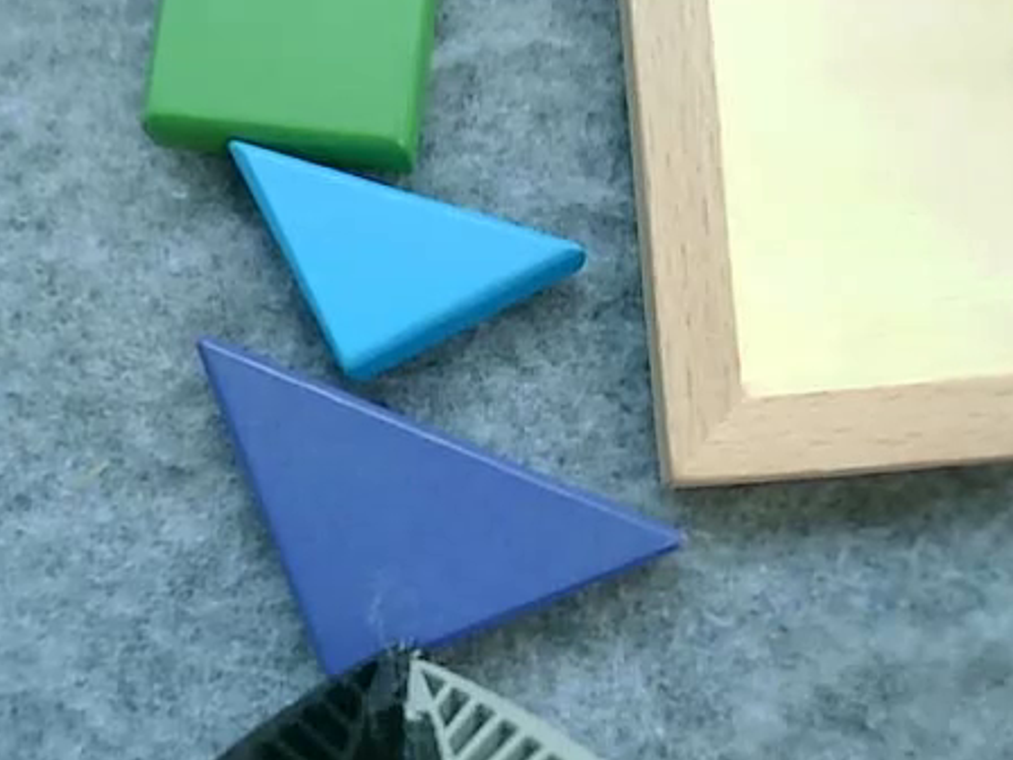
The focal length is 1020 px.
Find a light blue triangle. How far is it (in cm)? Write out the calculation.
Position in the image: (396, 268)
Edges: (356, 378), (411, 193)
Apparent span = √((411 - 356)² + (378 - 193)²) = 193 px
True span ≈ 2.4 cm
Distance from the camera = focal length × true span / apparent span = 1020 × 2.4 / 193 = 12.7 cm
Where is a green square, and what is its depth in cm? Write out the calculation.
Position in the image: (292, 64)
Edges: (152, 48), (426, 82)
Apparent span = √((426 - 152)² + (82 - 48)²) = 276 px
True span ≈ 3.5 cm
Distance from the camera = focal length × true span / apparent span = 1020 × 3.5 / 276 = 12.9 cm
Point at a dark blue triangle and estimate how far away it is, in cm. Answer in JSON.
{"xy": [419, 519], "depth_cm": 12.4}
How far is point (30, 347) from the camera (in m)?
0.14
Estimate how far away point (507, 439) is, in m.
0.13
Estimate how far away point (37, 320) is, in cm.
13.7
